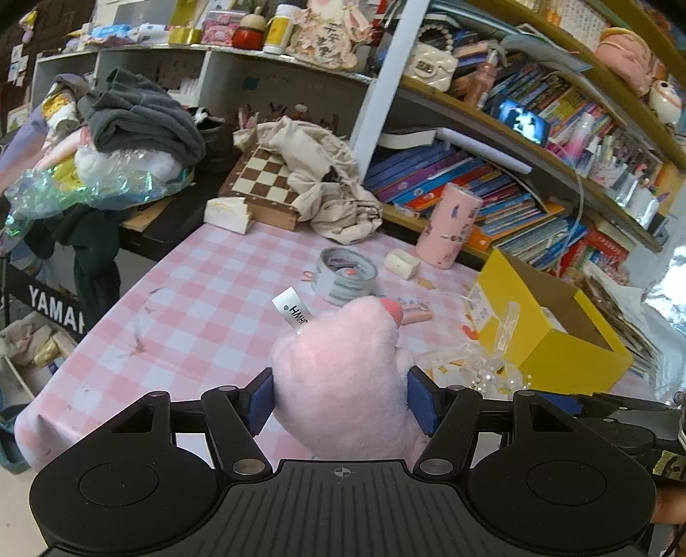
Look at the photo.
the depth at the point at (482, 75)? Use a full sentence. The depth of the point at (482, 75) is 49.7 cm.
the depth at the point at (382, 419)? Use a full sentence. The depth of the point at (382, 419) is 12.3 cm.
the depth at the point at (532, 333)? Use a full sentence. The depth of the point at (532, 333) is 34.4 cm.
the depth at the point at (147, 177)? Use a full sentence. The depth of the point at (147, 177) is 33.8 cm.
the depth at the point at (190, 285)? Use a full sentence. The depth of the point at (190, 285) is 35.6 cm.
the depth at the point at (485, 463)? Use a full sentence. The depth of the point at (485, 463) is 5.8 cm.
